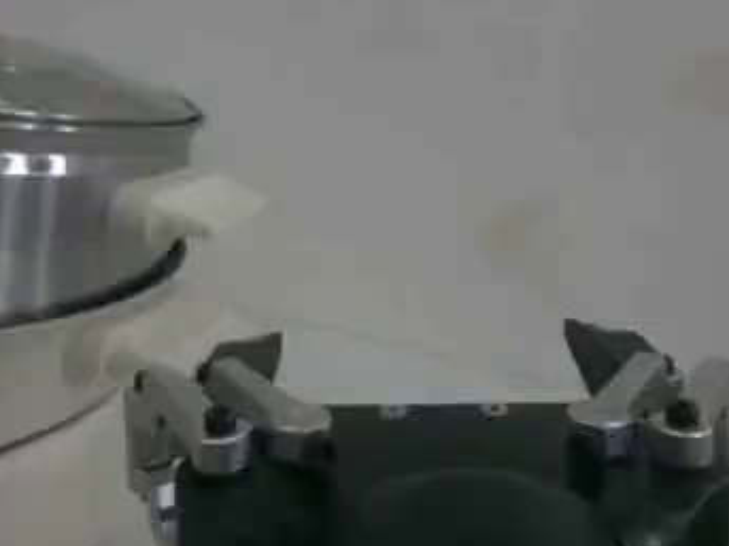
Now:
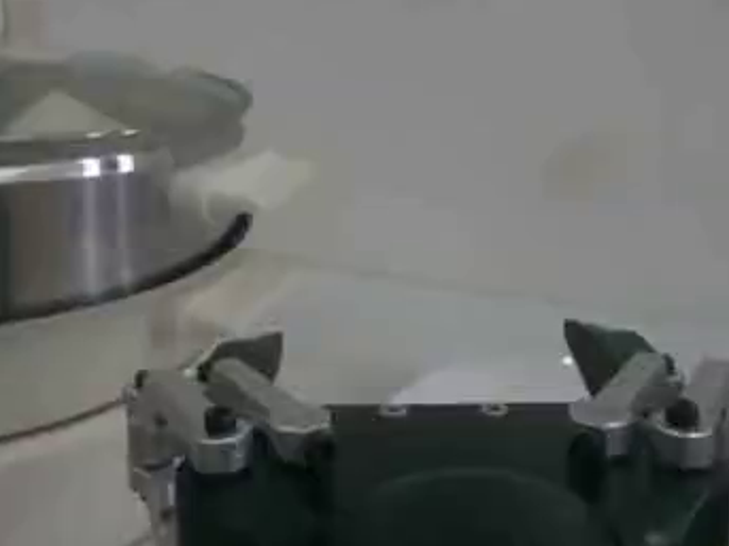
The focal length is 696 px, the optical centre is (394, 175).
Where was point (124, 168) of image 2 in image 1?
[55, 171]
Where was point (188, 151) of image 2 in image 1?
[129, 164]
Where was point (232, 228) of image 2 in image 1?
[164, 258]
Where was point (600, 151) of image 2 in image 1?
[537, 216]
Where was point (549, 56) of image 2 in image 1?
[496, 115]
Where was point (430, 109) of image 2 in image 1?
[371, 155]
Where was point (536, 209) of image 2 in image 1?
[468, 268]
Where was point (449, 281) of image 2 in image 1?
[372, 336]
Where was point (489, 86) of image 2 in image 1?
[434, 138]
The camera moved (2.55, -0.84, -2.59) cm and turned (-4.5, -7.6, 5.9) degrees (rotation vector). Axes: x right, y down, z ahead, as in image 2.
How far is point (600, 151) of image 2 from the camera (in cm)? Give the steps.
Match in image 1: (537, 216)
Lens distortion: small
Corrected for the turn = (537, 216) rotated by (4.5, 7.6, -5.9) degrees = (637, 141)
Parallax in x = 637 − 600 = 37 px
Pixels from centre = 637 − 394 = 243 px
Depth = (focal length × move right − pixels from centre × move ahead) / parallax = (696 × 2.55 − 243 × (-2.59)) / 37 = (1774.8 − (-629.37)) / 37 = 2404.17 / 37 = 65.0 cm
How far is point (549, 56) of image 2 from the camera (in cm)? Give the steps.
Match in image 1: (496, 115)
Lens distortion: small
Corrected for the turn = (496, 115) rotated by (4.5, 7.6, -5.9) degrees = (584, 41)
Parallax in x = 584 − 549 = 35 px
Pixels from centre = 584 − 394 = 190 px
Depth = (focal length × move right − pixels from centre × move ahead) / parallax = (696 × 2.55 − 190 × (-2.59)) / 35 = (1774.8 − (-492.1)) / 35 = 2266.9 / 35 = 64.8 cm
